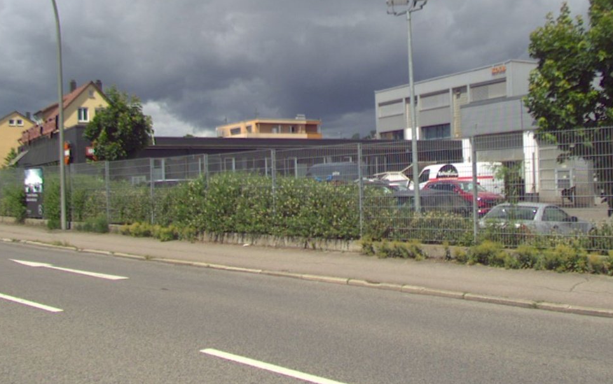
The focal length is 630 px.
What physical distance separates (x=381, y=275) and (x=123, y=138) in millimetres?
16326

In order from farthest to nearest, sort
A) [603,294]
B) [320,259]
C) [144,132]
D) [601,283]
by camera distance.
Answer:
[144,132] > [320,259] > [601,283] > [603,294]

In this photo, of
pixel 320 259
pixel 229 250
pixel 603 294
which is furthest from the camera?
pixel 229 250

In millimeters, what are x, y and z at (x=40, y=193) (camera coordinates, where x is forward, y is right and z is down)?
(23153, -9600, 58)

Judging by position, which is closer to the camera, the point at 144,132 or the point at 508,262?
the point at 508,262

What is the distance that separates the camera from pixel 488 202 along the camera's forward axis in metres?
10.7

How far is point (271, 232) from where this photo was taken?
14.4 metres

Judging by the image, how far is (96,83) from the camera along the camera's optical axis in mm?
68507

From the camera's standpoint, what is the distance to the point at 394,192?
39.6 ft

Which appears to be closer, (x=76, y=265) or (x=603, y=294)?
(x=603, y=294)

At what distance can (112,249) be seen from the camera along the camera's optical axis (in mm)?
15638

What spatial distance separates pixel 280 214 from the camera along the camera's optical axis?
14173 millimetres

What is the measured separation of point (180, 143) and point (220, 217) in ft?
104

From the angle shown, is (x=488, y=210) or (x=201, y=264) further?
(x=201, y=264)

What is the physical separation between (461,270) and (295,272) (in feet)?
9.12

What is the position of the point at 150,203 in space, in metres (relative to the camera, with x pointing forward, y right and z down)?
(17.91, -4.37, 0.31)

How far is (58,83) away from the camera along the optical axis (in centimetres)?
2115

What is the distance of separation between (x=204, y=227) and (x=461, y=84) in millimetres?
49303

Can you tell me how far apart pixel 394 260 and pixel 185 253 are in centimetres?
501

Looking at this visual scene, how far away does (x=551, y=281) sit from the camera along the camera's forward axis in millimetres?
8972

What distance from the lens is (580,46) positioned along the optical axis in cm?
1115

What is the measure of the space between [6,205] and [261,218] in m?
15.5

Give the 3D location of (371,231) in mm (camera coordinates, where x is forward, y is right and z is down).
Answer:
(12435, 1267, 747)
